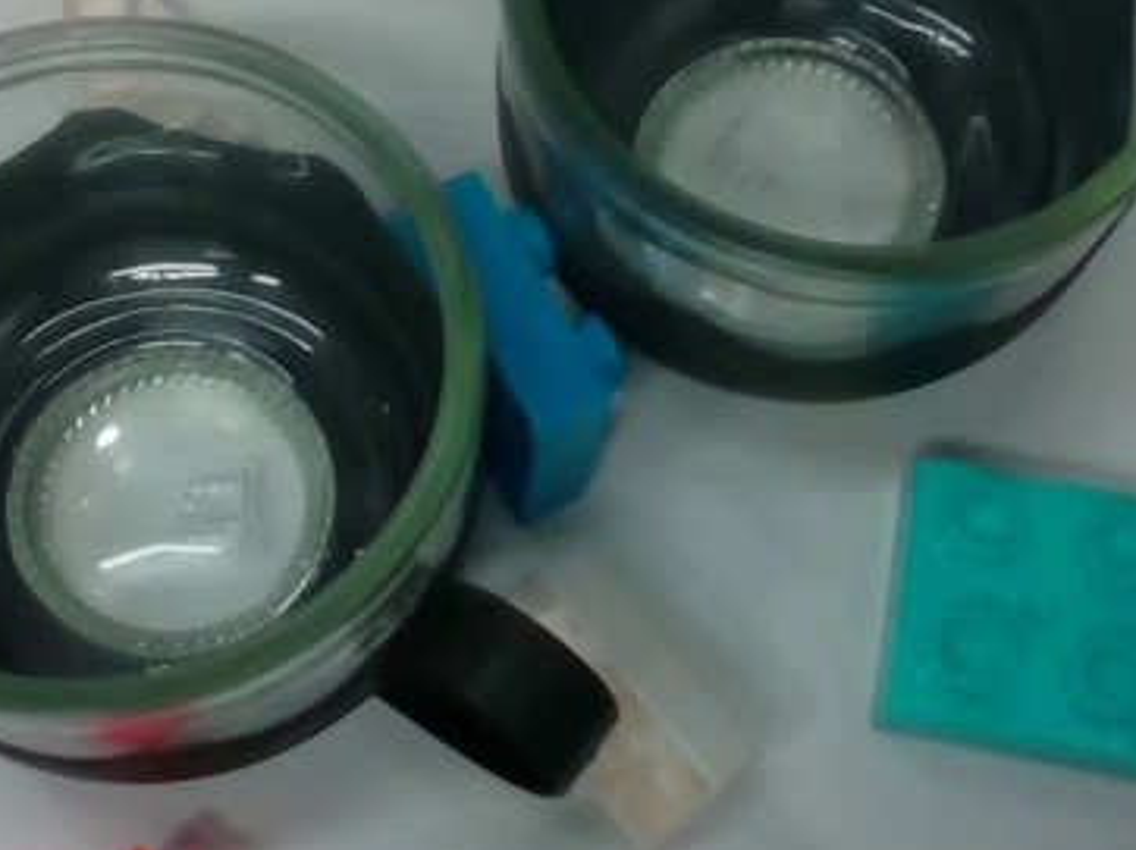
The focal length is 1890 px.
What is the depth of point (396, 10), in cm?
25.4
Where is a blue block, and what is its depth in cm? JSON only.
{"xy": [1040, 584], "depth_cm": 21.8}
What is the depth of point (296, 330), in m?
0.224
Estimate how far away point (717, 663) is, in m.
0.222
